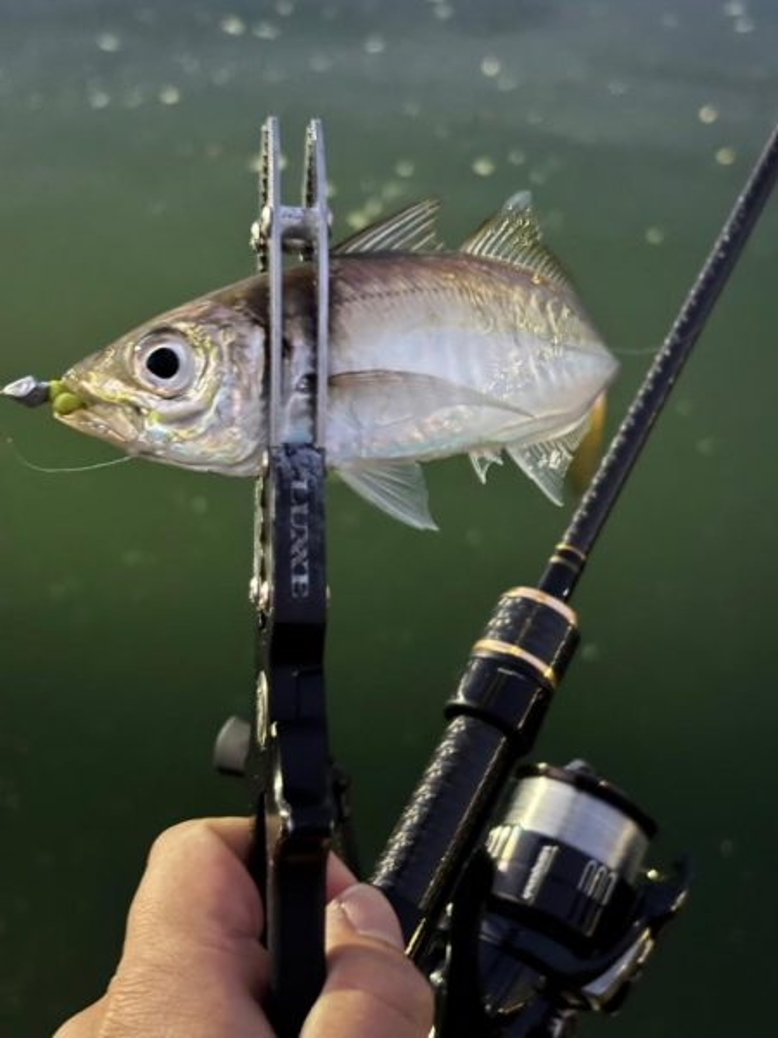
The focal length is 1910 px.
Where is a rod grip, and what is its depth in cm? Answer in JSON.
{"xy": [474, 755], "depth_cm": 57.3}
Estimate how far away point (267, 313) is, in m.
0.39
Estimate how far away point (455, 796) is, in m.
0.57
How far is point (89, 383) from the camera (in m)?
0.38
